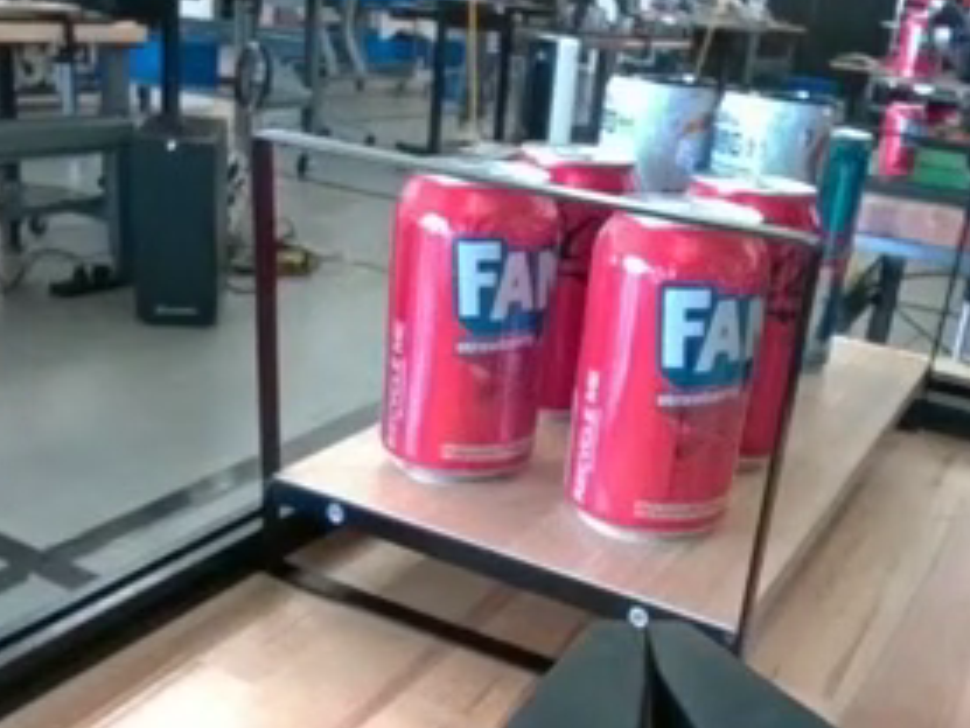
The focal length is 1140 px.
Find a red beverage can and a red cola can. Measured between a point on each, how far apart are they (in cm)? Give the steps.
Red beverage can: at (579, 159), depth ~ 51.2 cm
Red cola can: at (477, 229), depth ~ 42.3 cm
Difference in the image plane ~ 6.5 cm
Depth difference = 51.2 - 42.3 = 8.9 cm
Distance = sqrt(difference in the image plane**2 + depth difference**2) = sqrt(6.5**2 + 8.9**2) = 11.0 cm
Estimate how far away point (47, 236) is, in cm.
417.4
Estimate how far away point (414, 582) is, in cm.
47.6
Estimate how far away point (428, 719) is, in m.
0.391
